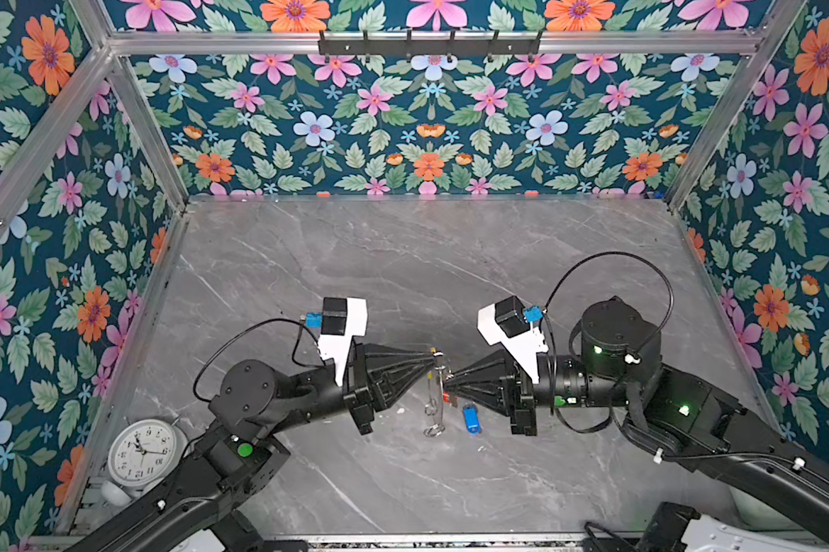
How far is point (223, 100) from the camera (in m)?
1.05
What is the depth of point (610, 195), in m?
1.26
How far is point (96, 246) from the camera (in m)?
0.97
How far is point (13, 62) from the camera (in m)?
0.76
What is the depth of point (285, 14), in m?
0.92
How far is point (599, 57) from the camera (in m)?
0.99
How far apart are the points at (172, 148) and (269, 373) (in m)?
0.82
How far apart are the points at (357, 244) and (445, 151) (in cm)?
28.9
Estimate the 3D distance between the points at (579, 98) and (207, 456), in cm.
93.8
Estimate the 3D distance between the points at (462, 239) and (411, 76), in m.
0.36
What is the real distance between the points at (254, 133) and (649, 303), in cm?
90.9
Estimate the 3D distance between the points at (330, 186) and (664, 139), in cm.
76.6
